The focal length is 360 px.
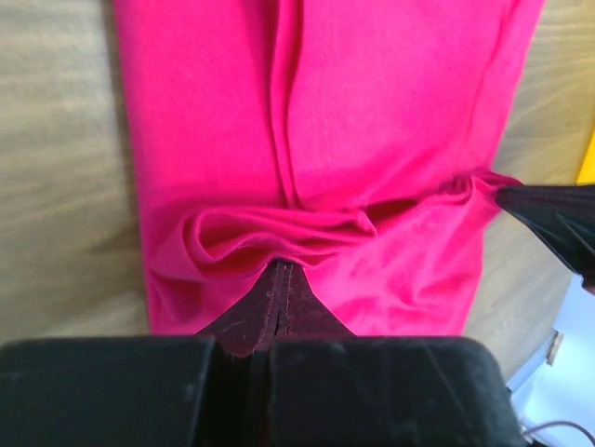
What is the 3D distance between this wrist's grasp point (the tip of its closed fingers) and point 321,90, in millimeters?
75

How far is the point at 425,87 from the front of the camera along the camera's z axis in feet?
0.628

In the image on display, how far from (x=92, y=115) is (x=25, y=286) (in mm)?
59

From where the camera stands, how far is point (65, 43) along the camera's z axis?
100 millimetres

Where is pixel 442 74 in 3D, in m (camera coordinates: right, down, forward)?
(0.078, -0.084, 0.196)

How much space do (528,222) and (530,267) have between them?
0.271m

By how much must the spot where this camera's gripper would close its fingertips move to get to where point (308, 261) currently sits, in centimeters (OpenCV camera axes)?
(1.0, -0.1, 2.2)

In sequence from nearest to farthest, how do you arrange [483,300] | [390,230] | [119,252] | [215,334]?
[215,334] → [119,252] → [390,230] → [483,300]

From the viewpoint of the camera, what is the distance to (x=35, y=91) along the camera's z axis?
0.329 ft

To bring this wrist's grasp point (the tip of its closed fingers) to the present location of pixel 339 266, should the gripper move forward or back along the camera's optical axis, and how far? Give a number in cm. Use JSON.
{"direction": "forward", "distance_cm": 3.8}

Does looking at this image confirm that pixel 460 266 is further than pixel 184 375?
Yes

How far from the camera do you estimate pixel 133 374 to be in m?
0.032

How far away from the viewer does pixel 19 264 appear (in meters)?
0.113

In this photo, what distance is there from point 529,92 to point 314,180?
23.4 cm

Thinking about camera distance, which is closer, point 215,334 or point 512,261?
point 215,334

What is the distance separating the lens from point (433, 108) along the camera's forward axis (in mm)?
202

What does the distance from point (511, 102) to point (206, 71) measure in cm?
22.6

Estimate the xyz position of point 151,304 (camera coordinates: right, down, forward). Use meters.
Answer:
(-0.058, 0.029, 0.142)

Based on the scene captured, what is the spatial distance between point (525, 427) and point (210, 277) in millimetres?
1049

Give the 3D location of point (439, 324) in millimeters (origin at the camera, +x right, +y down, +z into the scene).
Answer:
(109, 75, 284)

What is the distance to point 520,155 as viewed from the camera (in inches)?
12.71

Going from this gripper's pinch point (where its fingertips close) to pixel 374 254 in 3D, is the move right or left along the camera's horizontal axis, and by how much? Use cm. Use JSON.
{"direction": "right", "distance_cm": 4.7}

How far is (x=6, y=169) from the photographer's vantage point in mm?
103

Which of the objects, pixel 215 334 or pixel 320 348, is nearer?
pixel 320 348

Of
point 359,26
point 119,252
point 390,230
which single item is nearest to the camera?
point 119,252

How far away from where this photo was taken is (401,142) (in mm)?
195

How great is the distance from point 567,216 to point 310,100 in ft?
0.620
